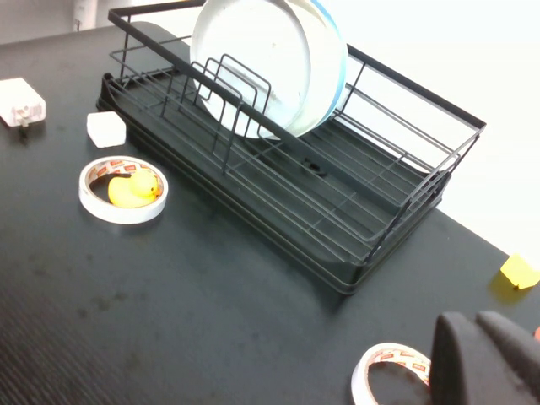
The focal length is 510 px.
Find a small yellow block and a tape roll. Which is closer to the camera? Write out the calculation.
Small yellow block: pixel (516, 269), depth: about 65.8 cm
Tape roll: pixel (113, 164), depth: about 57.9 cm
Compare the depths: 57.9 < 65.8
Answer: tape roll
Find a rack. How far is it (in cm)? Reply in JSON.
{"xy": [338, 193], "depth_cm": 67.7}
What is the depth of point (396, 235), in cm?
62.3
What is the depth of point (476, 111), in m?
0.694
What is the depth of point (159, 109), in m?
0.692
